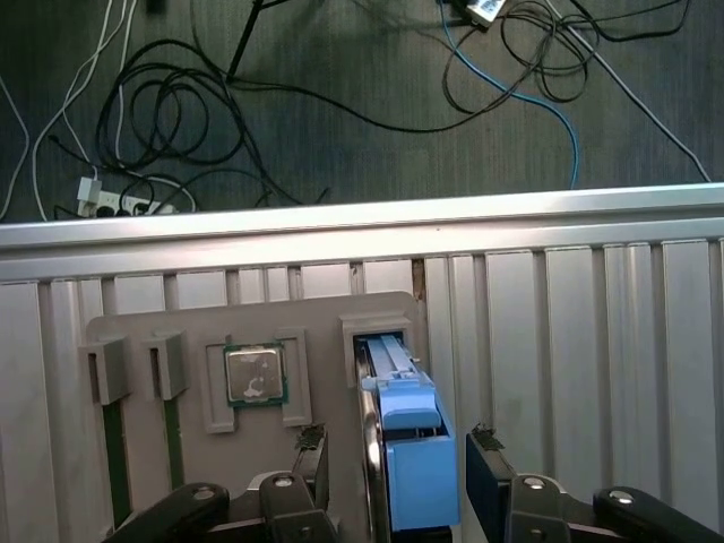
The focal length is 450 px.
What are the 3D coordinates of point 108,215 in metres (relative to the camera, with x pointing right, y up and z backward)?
(-0.605, 0.147, -1.060)

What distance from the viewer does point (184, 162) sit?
1.11 m

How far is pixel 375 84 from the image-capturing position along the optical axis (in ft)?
3.67

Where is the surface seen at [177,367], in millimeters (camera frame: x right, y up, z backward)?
(-110, -54, -266)

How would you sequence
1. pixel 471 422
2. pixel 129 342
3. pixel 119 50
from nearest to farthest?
pixel 129 342, pixel 471 422, pixel 119 50

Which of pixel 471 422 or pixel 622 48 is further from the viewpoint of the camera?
pixel 622 48

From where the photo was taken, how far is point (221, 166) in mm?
1112

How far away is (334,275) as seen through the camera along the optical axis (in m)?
0.29

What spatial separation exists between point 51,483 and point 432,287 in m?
0.28

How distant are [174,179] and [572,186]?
3.310 ft

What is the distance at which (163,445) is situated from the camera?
0.28m

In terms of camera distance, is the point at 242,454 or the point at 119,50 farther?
the point at 119,50

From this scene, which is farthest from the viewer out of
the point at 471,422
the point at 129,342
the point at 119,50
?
the point at 119,50

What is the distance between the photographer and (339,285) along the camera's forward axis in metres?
0.29

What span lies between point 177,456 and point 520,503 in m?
0.24

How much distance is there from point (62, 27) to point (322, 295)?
1255 mm

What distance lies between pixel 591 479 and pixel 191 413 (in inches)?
10.46

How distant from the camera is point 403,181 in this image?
1.12 metres

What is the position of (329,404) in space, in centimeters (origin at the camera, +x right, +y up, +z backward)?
(-2.0, -8.0, -28.1)

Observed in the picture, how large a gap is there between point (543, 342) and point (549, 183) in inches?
37.87

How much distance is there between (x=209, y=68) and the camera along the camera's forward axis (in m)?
1.11

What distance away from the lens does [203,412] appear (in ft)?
0.89

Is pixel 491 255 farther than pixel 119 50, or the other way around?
pixel 119 50
